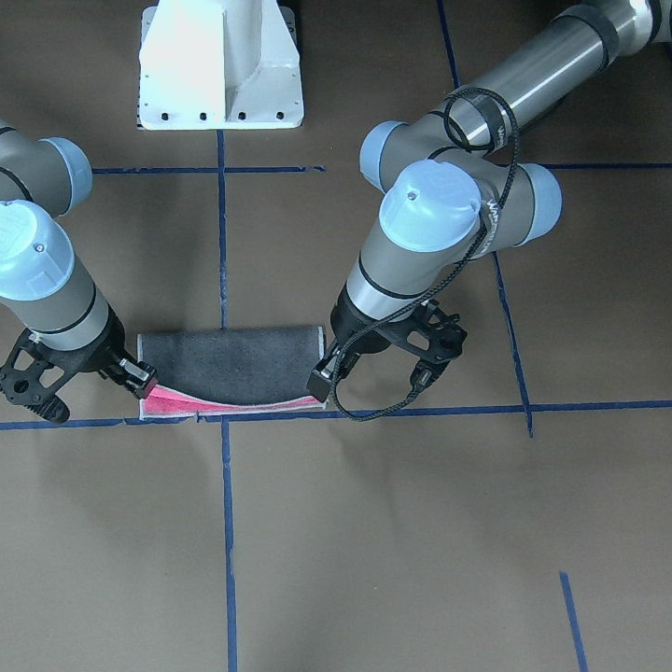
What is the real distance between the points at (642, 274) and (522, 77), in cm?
42.3
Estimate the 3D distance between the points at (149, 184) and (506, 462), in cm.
64.1
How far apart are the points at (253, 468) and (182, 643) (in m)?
0.214
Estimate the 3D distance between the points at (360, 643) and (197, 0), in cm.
86.7
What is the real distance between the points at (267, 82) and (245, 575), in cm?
75.9
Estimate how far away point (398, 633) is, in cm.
73.9
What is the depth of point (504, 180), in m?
0.593
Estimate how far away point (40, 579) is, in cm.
74.8
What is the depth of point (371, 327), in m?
0.643
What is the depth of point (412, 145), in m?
0.679
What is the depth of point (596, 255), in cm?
96.4
